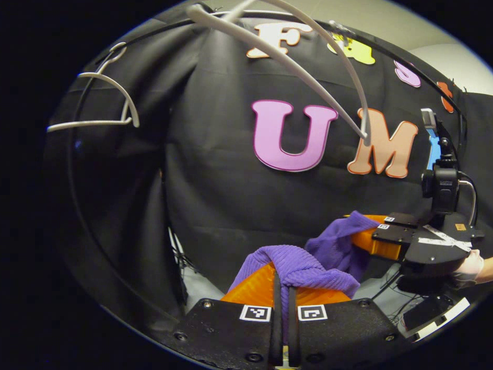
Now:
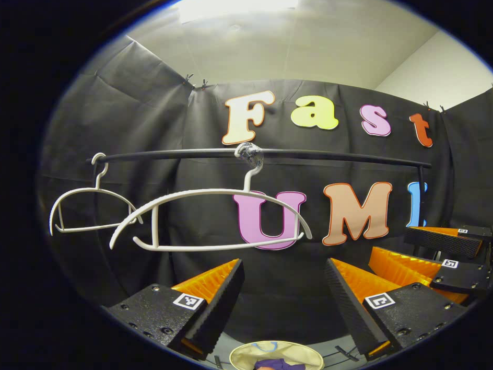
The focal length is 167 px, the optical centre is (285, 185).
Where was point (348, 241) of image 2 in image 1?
[371, 173]
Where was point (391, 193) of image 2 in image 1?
[416, 136]
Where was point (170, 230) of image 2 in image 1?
[168, 147]
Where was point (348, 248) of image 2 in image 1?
[370, 182]
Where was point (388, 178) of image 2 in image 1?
[415, 122]
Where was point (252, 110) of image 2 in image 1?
[286, 33]
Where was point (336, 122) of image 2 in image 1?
[372, 60]
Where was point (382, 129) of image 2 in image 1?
[412, 81]
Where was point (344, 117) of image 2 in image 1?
[380, 61]
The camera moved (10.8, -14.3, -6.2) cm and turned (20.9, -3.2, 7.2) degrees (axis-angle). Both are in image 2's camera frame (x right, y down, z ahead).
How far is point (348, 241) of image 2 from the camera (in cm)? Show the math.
Same point in image 1: (371, 173)
Lens distortion: too large to triangulate
Depth by eye ≈ 62.1 cm
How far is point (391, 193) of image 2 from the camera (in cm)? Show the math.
Same point in image 1: (416, 136)
Lens distortion: too large to triangulate
Depth by eye ≈ 63.3 cm
